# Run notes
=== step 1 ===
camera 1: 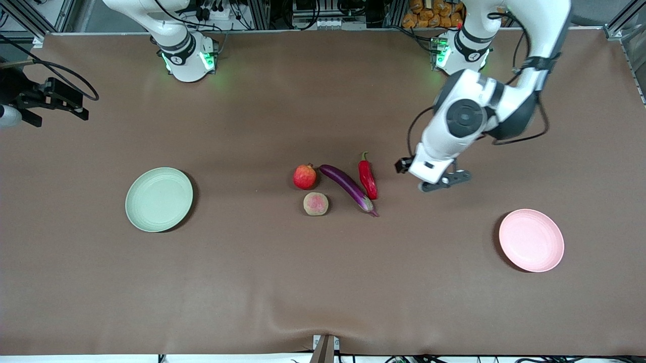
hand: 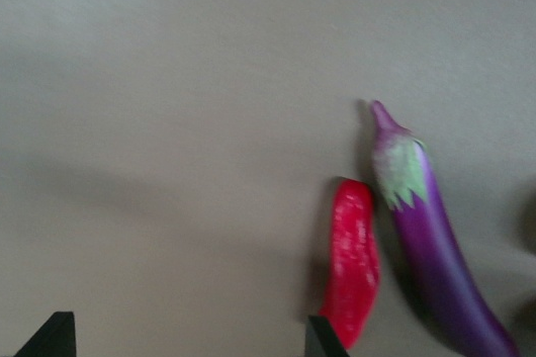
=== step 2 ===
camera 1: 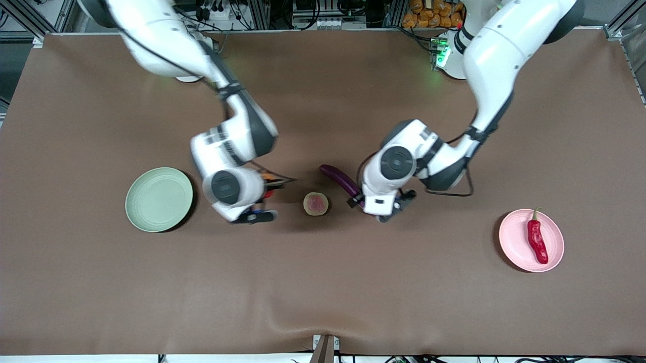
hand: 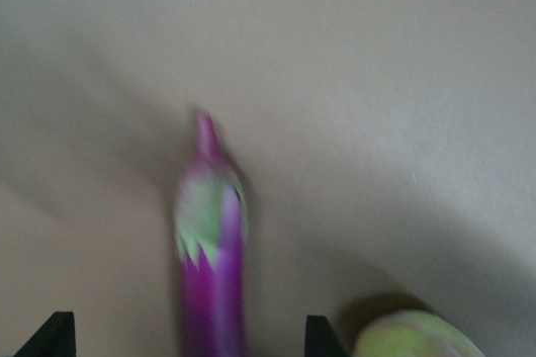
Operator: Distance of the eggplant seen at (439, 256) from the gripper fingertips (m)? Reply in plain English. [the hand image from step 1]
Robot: Straight-line range from the fingertips to the eggplant seen at (439, 256): 0.211 m.
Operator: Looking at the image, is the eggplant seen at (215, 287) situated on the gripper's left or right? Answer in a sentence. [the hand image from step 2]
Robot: Relative to the end effector, the eggplant seen at (215, 287) falls on the right.
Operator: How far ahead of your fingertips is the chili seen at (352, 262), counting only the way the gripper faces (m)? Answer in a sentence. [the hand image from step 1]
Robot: The forward distance from the fingertips along the tool axis to the chili seen at (352, 262) is 0.128 m.
